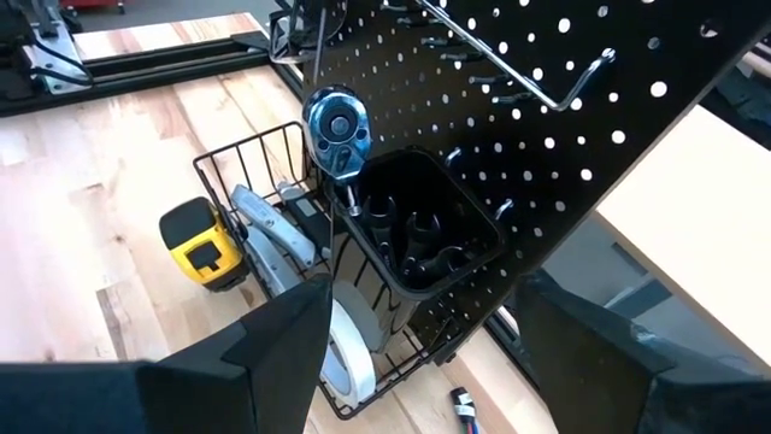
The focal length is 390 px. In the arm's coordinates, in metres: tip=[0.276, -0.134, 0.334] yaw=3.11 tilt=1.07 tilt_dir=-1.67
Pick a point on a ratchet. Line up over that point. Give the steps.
Ratchet: pixel (334, 127)
Going straight down, the gripper lands: below the image
Gap right in the image ≈ -0.034 m
Gap up in the image ≈ 0.109 m
Image right, in the arm's axes = (cos(yaw), sin(yaw)) = (cos(3.11), sin(3.11)) = (-1.000, 0.032)
Image up, in the arm's axes = (-sin(yaw), cos(yaw)) = (-0.032, -1.000)
Move = gap right × image right + gap up × image up = -0.034 × (-1.000, 0.032) + 0.109 × (-0.032, -1.000) = (0.031, -0.110) m
Goal = tip + move = (0.276, -0.134) + (0.031, -0.110) = (0.307, -0.244) m
Distance to move = √(0.031² + (-0.110)²) = 0.114 m
Already lined up (within 0.02 m)? 0.114 ≥ 0.02, so no
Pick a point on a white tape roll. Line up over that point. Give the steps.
White tape roll: pixel (349, 350)
Going straight down, the gripper lands: below the image
Gap right in the image ≈ -0.014 m
Gap up in the image ≈ 0.061 m
Image right, in the arm's axes = (cos(yaw), sin(yaw)) = (cos(3.11), sin(3.11)) = (-1.000, 0.032)
Image up, in the arm's axes = (-sin(yaw), cos(yaw)) = (-0.032, -1.000)
Move = gap right × image right + gap up × image up = -0.014 × (-1.000, 0.032) + 0.061 × (-0.032, -1.000) = (0.012, -0.061) m
Goal = tip + move = (0.276, -0.134) + (0.012, -0.061) = (0.288, -0.195) m
Distance to move = √(0.012² + (-0.061)²) = 0.062 m
Already lined up (within 0.02 m)? 0.062 ≥ 0.02, so no
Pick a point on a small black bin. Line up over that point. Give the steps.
Small black bin: pixel (421, 235)
Going straight down, the gripper lands: below the image
Gap right in the image ≈ 0.025 m
Gap up in the image ≈ 0.102 m
Image right, in the arm's axes = (cos(yaw), sin(yaw)) = (cos(3.11), sin(3.11)) = (-1.000, 0.032)
Image up, in the arm's axes = (-sin(yaw), cos(yaw)) = (-0.032, -1.000)
Move = gap right × image right + gap up × image up = 0.025 × (-1.000, 0.032) + 0.102 × (-0.032, -1.000) = (-0.028, -0.101) m
Goal = tip + move = (0.276, -0.134) + (-0.028, -0.101) = (0.248, -0.235) m
Distance to move = √((-0.028)² + (-0.101)²) = 0.105 m
Already lined up (within 0.02 m)? 0.105 ≥ 0.02, so no
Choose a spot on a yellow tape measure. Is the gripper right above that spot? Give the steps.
Yellow tape measure: pixel (206, 246)
Going straight down, the gripper lands: below the image
Gap right in the image ≈ -0.147 m
Gap up in the image ≈ 0.144 m
Image right, in the arm's axes = (cos(yaw), sin(yaw)) = (cos(3.11), sin(3.11)) = (-1.000, 0.032)
Image up, in the arm's axes = (-sin(yaw), cos(yaw)) = (-0.032, -1.000)
Move = gap right × image right + gap up × image up = -0.147 × (-1.000, 0.032) + 0.144 × (-0.032, -1.000) = (0.142, -0.149) m
Goal = tip + move = (0.276, -0.134) + (0.142, -0.149) = (0.418, -0.283) m
Distance to move = √(0.142² + (-0.149)²) = 0.206 m
Lined up (within 0.02 m)? 0.206 ≥ 0.02, so no
